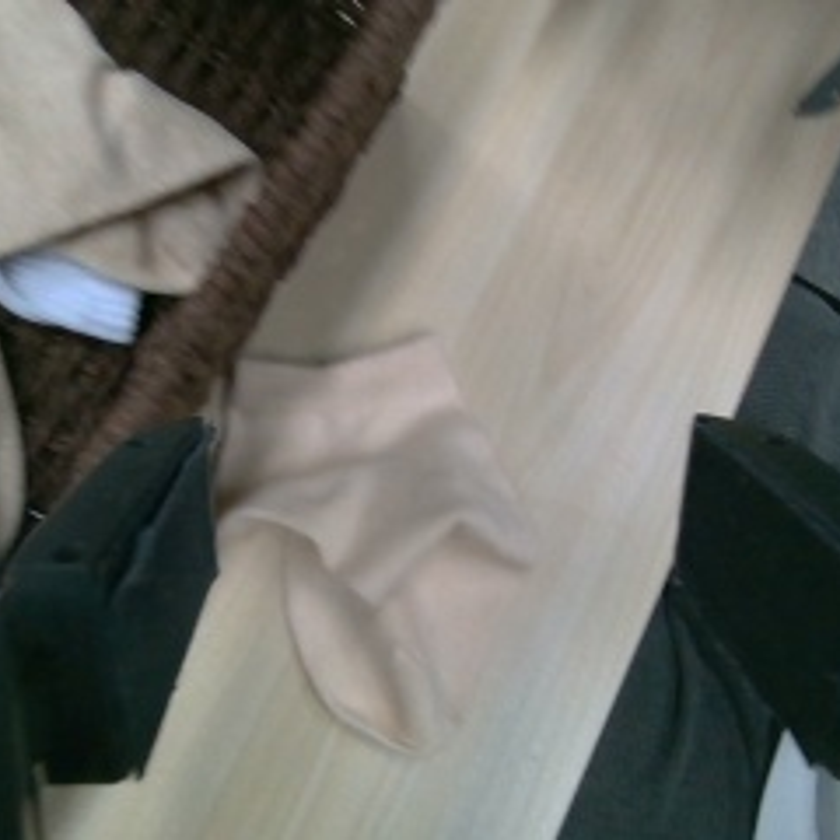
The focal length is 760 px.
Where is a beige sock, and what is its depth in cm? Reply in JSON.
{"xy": [369, 509], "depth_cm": 24.9}
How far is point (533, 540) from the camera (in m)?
0.26
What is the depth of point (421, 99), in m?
0.27
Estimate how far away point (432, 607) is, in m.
0.25
